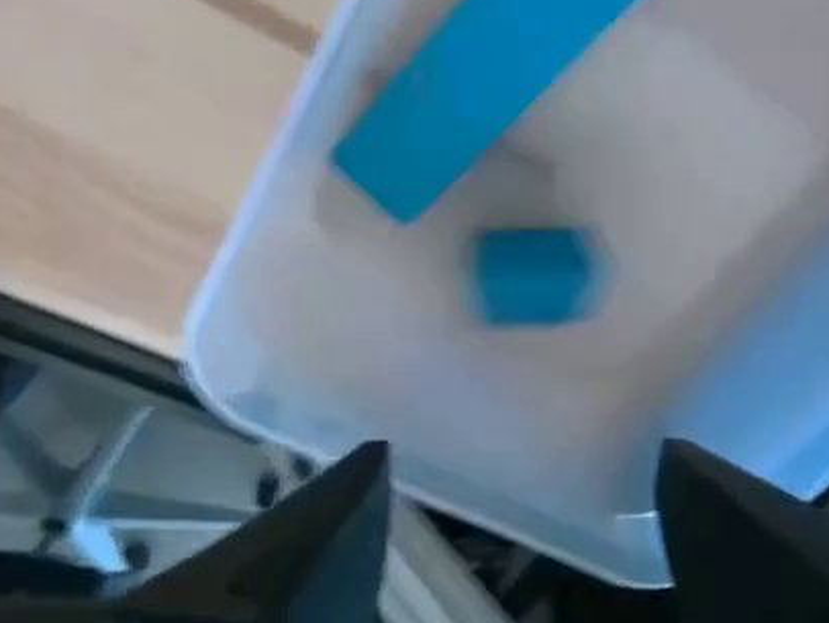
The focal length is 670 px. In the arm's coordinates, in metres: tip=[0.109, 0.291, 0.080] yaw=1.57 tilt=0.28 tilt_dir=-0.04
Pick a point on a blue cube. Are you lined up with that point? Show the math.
Blue cube: pixel (531, 272)
Going straight down, the gripper lands at: (508, 285)
Offset right in the picture ≈ 0.005 m
Offset up in the picture ≈ 0.003 m
Picture right, in the arm's axes = (cos(yaw), sin(yaw)) = (cos(1.57), sin(1.57)) = (0.001, 1.000)
Picture up, in the arm's axes = (-sin(yaw), cos(yaw)) = (-1.000, 0.001)
Move = offset right × picture right + offset up × picture up = 0.005 × (0.001, 1.000) + 0.003 × (-1.000, 0.001) = (-0.003, 0.005) m
Goal = tip + move = (0.109, 0.291) + (-0.003, 0.005) = (0.106, 0.296) m
Distance to move = √((-0.003)² + 0.005²) = 0.006 m
Lined up (within 0.02 m)? 0.006 < 0.02, so yes
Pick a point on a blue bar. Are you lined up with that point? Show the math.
Blue bar: pixel (484, 88)
Going straight down, the gripper lands at: (508, 285)
Offset right in the picture ≈ -0.007 m
Offset up in the picture ≈ 0.046 m
Picture right, in the arm's axes = (cos(yaw), sin(yaw)) = (cos(1.57), sin(1.57)) = (0.001, 1.000)
Picture up, in the arm's axes = (-sin(yaw), cos(yaw)) = (-1.000, 0.001)
Move = offset right × picture right + offset up × picture up = -0.007 × (0.001, 1.000) + 0.046 × (-1.000, 0.001) = (-0.046, -0.007) m
Goal = tip + move = (0.109, 0.291) + (-0.046, -0.007) = (0.063, 0.284) m
Distance to move = √((-0.046)² + (-0.007)²) = 0.047 m
Lined up (within 0.02 m)? 0.047 ≥ 0.02, so no
